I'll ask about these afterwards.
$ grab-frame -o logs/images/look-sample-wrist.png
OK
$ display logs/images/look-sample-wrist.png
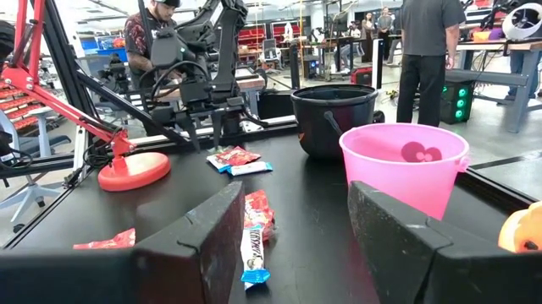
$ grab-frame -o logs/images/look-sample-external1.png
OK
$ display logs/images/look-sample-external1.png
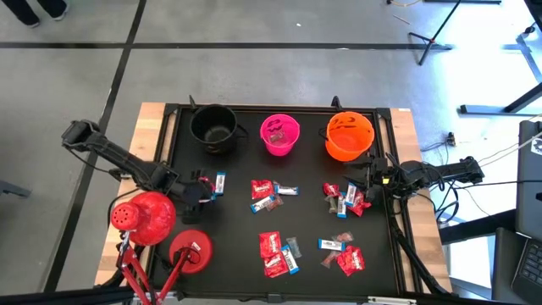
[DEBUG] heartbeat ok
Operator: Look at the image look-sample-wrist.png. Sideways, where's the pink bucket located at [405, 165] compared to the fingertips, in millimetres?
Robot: 127 to the right
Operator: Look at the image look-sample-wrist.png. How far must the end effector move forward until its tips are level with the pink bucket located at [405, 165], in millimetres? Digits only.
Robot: 163
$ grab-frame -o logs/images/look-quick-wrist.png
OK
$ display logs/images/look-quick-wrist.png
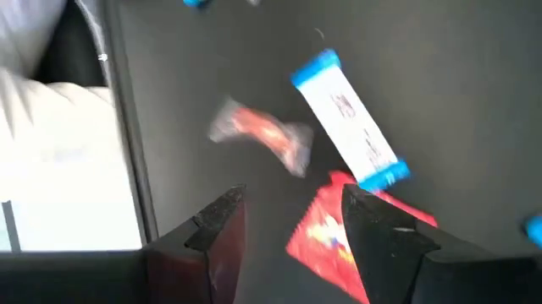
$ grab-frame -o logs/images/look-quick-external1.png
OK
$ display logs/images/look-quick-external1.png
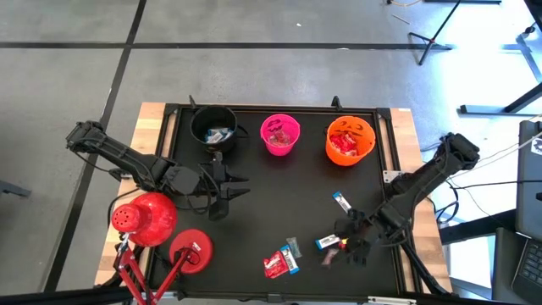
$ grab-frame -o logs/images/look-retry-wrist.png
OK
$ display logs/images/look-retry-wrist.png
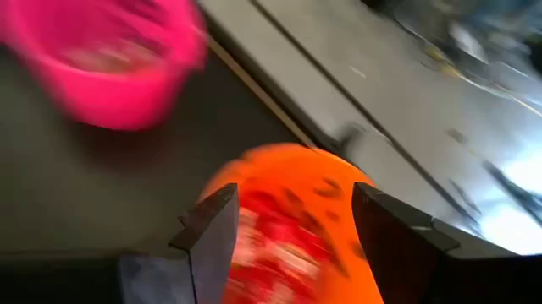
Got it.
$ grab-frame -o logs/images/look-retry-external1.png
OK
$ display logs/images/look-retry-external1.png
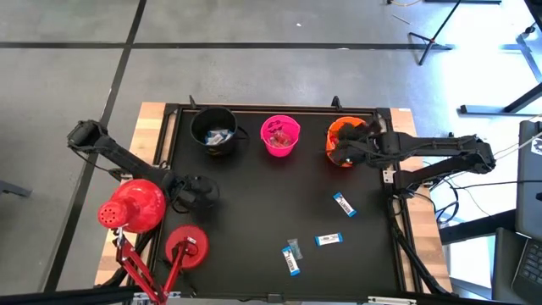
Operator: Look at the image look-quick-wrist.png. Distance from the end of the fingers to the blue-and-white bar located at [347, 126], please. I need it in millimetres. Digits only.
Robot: 85
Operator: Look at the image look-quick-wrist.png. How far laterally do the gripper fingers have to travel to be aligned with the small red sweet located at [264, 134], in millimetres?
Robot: 15 to the left
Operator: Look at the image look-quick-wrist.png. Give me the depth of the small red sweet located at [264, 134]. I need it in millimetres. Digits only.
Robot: 203
